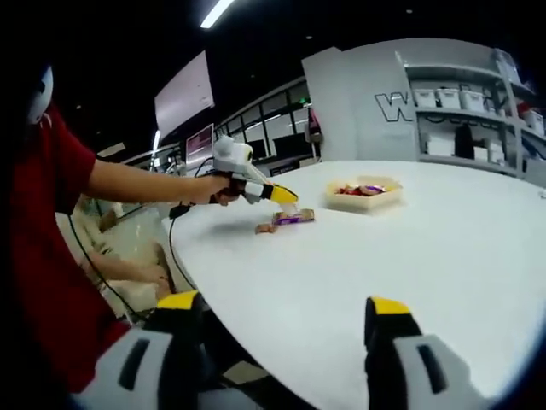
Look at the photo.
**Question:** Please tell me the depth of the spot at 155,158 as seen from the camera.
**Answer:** 4.18m

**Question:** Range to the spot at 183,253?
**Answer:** 0.32m

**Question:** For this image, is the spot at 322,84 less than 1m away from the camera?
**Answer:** No

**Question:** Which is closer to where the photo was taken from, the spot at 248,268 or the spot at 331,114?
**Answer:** The spot at 248,268

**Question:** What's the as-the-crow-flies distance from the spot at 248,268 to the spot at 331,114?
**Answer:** 2.73m

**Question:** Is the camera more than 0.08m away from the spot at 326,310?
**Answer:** Yes

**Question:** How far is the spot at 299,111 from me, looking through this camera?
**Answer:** 3.15m

